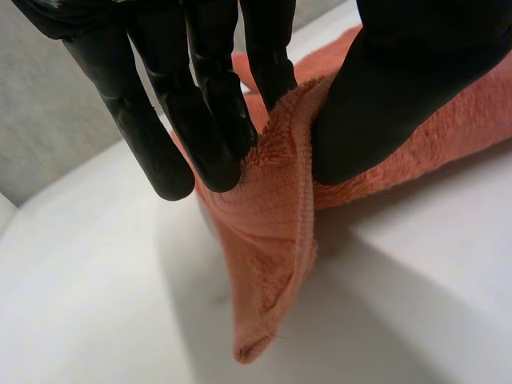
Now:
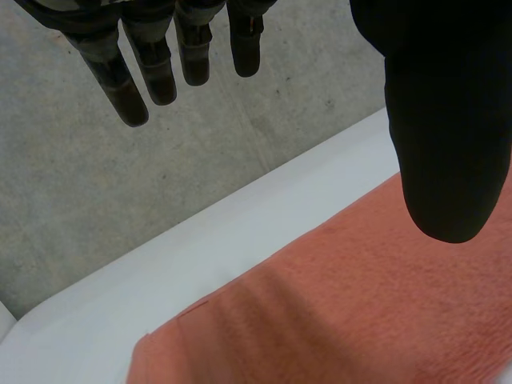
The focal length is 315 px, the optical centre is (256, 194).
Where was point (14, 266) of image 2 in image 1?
[3, 157]
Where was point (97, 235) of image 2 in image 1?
[82, 126]
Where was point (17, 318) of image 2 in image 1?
[17, 206]
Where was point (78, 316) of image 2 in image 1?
[79, 190]
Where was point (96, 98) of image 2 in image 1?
out of view
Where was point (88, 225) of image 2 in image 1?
[72, 115]
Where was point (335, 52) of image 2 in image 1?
out of view
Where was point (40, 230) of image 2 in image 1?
[22, 120]
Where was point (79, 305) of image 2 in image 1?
[78, 184]
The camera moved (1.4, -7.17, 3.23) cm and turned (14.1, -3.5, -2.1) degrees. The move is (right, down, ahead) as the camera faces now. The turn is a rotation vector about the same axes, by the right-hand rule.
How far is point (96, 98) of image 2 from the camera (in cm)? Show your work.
In image 1: out of view, so can't triangulate
Estimated depth ≈ 58.4 cm
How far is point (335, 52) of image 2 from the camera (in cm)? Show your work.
In image 1: out of view, so can't triangulate
Estimated depth ≈ 74.6 cm
